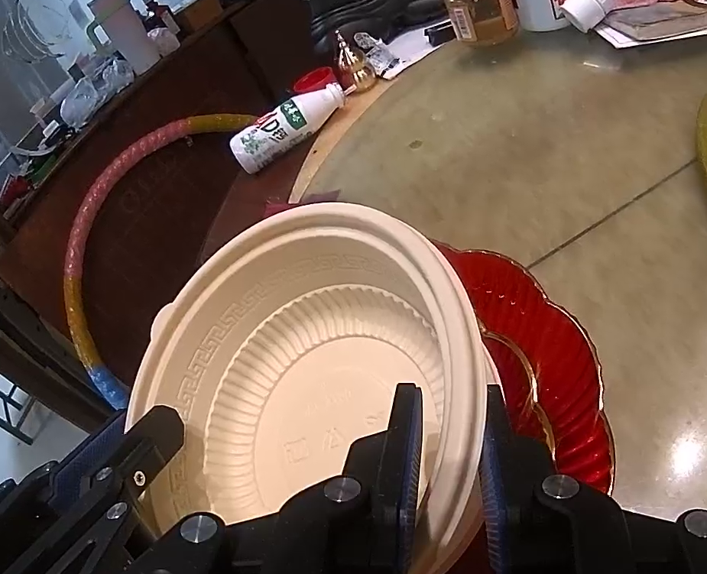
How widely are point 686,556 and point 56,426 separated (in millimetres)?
2393

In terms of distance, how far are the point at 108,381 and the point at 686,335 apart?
1029 millimetres

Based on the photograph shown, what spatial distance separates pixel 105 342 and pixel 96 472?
39.71 inches

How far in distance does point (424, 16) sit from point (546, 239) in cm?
45.6

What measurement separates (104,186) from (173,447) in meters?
1.008

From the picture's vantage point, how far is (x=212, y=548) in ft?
0.224

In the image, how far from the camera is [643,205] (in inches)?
10.41

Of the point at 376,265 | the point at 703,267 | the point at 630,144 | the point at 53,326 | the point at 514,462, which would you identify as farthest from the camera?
the point at 53,326

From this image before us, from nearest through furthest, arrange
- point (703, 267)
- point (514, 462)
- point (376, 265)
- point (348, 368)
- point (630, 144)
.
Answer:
point (514, 462) → point (376, 265) → point (348, 368) → point (703, 267) → point (630, 144)

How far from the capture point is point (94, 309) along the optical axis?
97.7cm

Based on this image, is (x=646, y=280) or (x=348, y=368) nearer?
(x=348, y=368)

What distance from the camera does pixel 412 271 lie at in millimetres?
132

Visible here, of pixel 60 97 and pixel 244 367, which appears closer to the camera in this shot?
pixel 244 367

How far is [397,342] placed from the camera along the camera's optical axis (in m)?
0.169

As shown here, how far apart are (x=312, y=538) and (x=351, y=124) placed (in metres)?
0.463

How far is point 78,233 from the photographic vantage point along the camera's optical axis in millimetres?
934

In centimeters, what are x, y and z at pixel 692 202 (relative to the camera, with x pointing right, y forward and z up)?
(21.8, 24.6, 5.5)

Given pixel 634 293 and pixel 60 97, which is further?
pixel 60 97

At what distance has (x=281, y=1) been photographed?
1.266 meters

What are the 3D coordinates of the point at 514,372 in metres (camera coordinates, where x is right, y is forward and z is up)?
(0.062, 0.174, -0.034)

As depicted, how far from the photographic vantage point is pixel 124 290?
104.1 centimetres

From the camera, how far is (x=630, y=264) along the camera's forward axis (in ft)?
0.805

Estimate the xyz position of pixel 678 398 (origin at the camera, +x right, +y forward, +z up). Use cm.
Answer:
(15.8, 18.8, -5.8)
